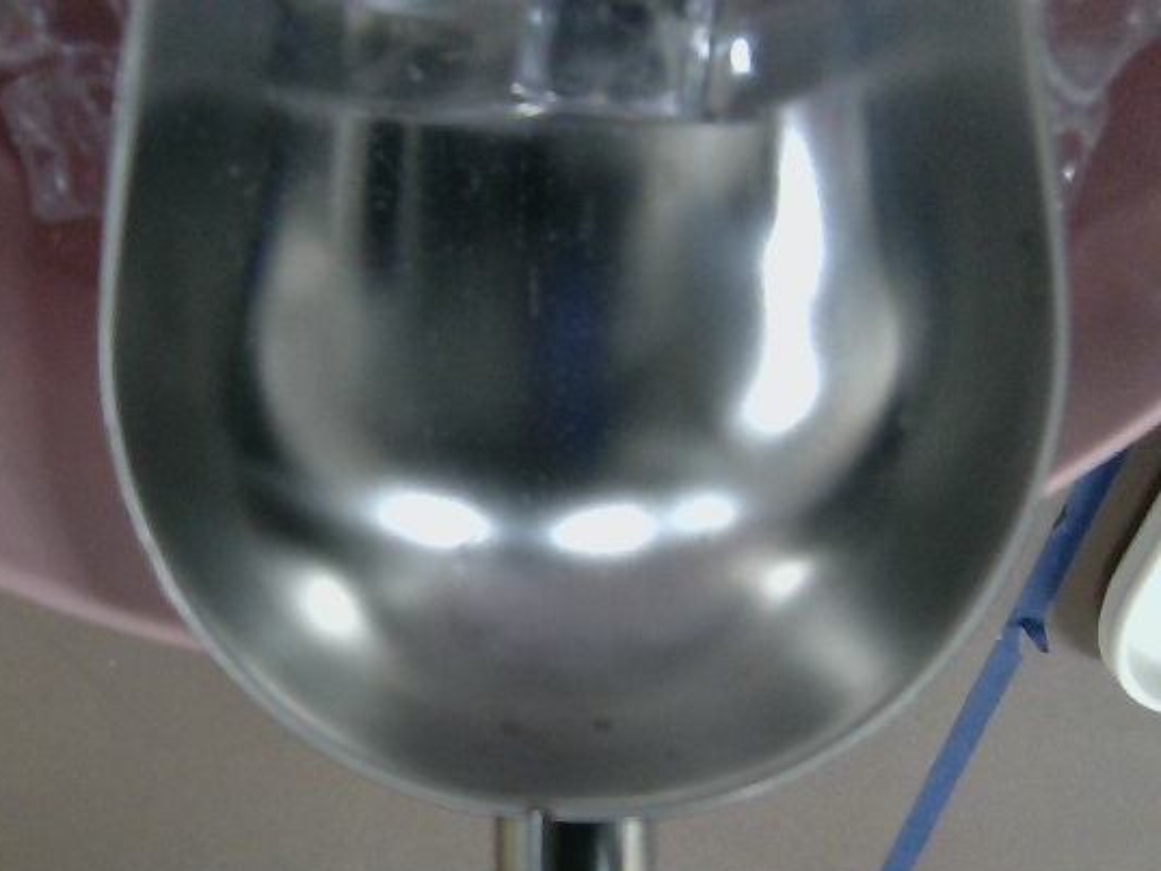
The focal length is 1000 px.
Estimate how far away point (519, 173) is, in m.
0.115
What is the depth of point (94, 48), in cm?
12.0
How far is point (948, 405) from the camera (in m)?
0.109
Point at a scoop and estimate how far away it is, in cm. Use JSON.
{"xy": [582, 362], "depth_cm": 11.6}
